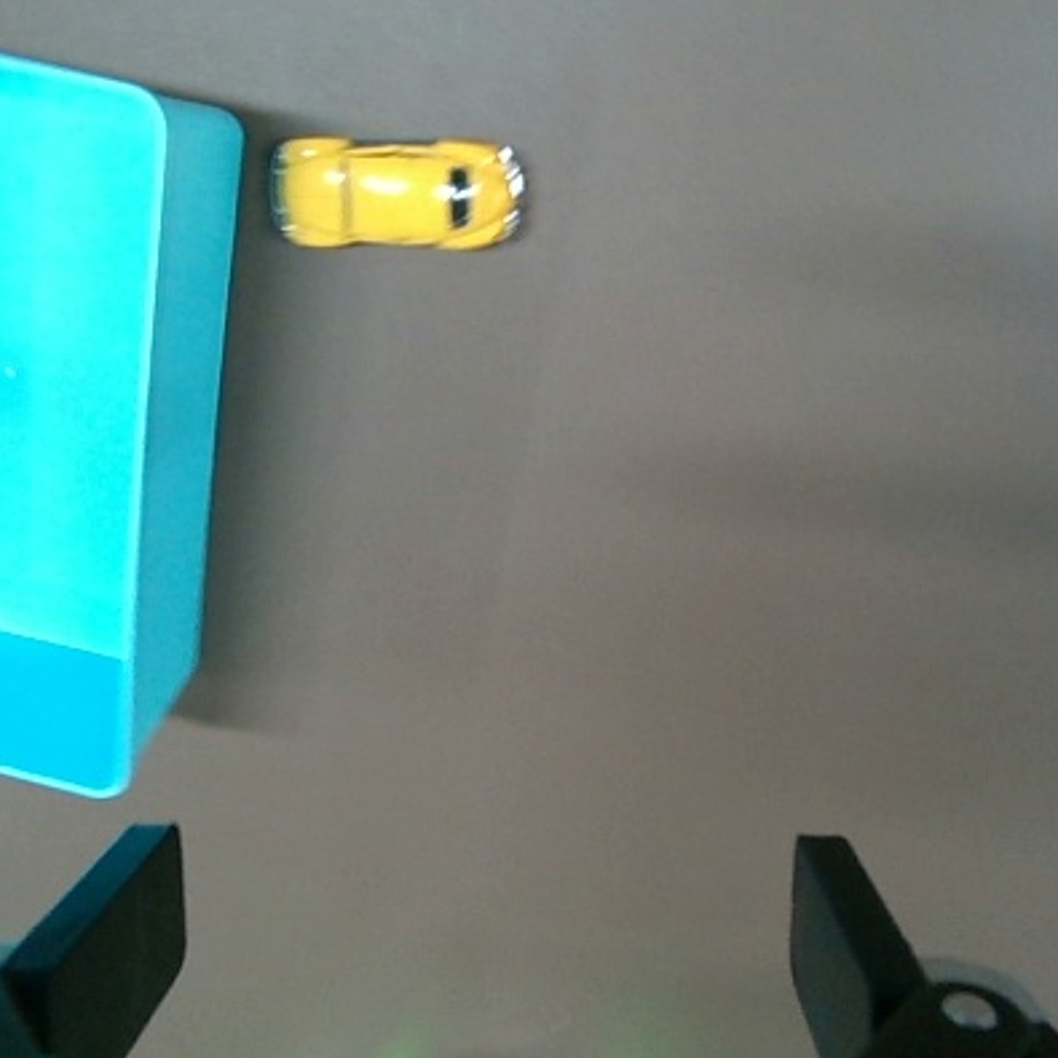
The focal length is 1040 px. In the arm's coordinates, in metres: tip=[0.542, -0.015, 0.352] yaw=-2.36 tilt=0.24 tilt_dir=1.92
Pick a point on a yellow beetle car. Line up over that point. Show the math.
Yellow beetle car: at (448, 194)
Where the gripper would land: (607, 404)
Gap right in the picture ~ -0.070 m
Gap up in the picture ~ 0.100 m
Picture right, in the arm's axes = (cos(yaw), sin(yaw)) = (cos(-2.36), sin(-2.36)) = (-0.710, -0.704)
Picture up, in the arm's axes = (-sin(yaw), cos(yaw)) = (0.704, -0.710)
Move = gap right * picture right + gap up * picture up = -0.070 * (-0.710, -0.704) + 0.100 * (0.704, -0.710) = (0.120, -0.022) m
Target = tip + move = (0.542, -0.015) + (0.120, -0.022) = (0.662, -0.037) m
Length of the move = sqrt(0.120**2 + (-0.022)**2) = 0.122 m
Lined up to begin with (within 0.02 m)? 0.122 >= 0.02, so no
